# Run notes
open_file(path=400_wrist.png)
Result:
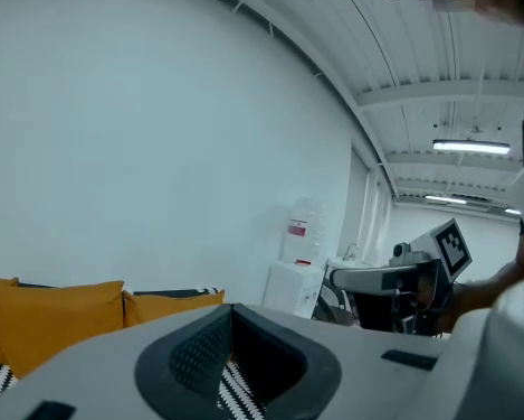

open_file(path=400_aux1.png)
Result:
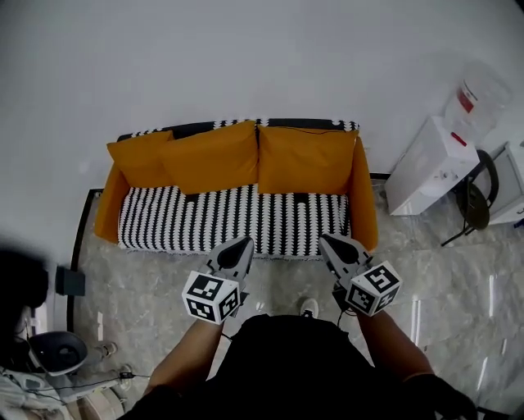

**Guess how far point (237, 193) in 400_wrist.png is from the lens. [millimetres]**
1013 millimeters

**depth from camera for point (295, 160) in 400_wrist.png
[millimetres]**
1377 millimeters

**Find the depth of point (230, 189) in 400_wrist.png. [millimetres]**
980 millimeters

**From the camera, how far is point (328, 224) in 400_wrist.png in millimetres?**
1870 millimeters

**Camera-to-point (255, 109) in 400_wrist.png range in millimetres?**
1068 millimeters

